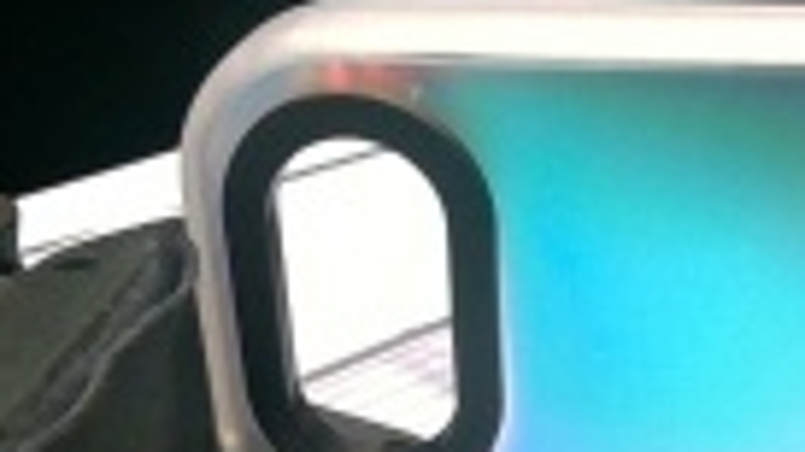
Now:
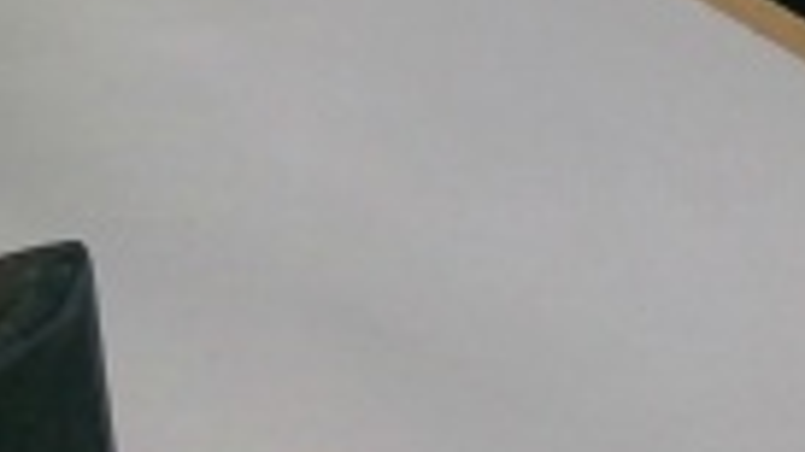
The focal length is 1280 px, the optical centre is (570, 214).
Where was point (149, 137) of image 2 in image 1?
out of view
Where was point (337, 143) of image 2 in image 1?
out of view
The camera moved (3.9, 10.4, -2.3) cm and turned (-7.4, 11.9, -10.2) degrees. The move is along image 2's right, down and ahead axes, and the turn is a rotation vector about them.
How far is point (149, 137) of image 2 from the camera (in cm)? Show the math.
In image 1: out of view, so can't triangulate
Estimated depth ≈ 30.9 cm
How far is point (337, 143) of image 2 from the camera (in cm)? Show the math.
In image 1: out of view, so can't triangulate
Estimated depth ≈ 33.3 cm
